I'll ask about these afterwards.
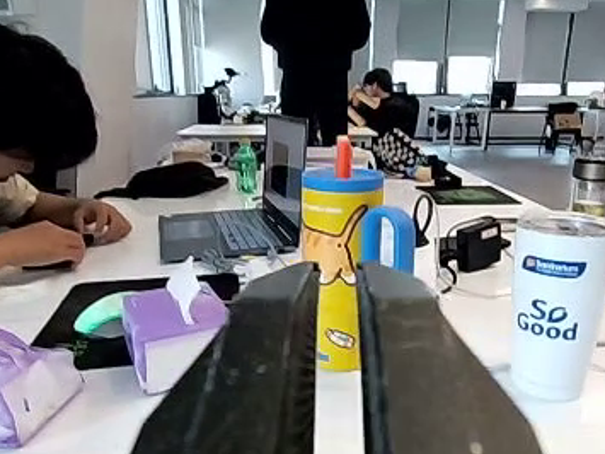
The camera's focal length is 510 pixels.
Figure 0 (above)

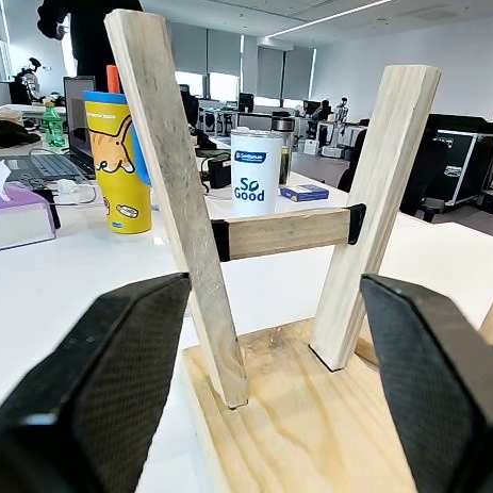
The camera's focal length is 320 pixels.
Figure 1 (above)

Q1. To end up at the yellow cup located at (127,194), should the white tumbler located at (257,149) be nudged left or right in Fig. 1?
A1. left

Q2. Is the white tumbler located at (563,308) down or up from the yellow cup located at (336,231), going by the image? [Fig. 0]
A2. down

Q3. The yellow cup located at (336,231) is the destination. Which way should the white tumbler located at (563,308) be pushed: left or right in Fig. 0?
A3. left

